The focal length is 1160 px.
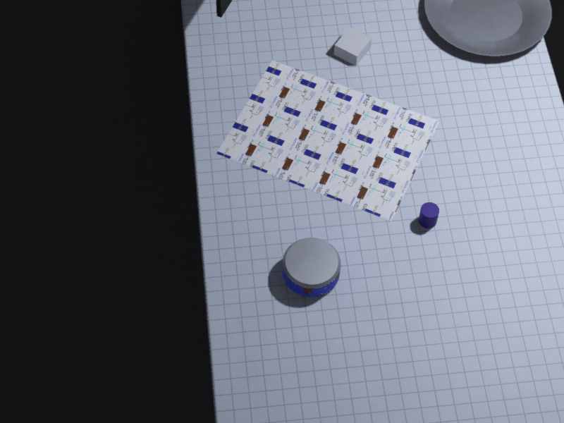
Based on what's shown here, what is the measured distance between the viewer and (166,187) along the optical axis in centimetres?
279.2

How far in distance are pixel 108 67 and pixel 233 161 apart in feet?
4.154

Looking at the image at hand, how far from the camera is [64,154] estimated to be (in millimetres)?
2840

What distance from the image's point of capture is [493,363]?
1.635 m

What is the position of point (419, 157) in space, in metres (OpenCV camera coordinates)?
(0.216, -0.085, 1.823)

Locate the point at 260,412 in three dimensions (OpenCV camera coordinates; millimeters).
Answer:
(-30, 276, 1591)

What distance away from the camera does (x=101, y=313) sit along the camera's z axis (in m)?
2.608

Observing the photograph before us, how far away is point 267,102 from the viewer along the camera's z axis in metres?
1.878

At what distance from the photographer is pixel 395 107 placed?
6.153ft

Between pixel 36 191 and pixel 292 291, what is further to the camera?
pixel 36 191

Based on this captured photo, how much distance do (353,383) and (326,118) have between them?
0.462 m

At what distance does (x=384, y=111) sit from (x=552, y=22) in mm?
1381

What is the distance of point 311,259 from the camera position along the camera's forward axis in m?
1.681

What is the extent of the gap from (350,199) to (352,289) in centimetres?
15.6

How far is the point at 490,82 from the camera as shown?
1905 millimetres

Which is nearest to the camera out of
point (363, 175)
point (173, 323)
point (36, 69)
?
point (363, 175)

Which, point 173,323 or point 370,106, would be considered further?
point 173,323
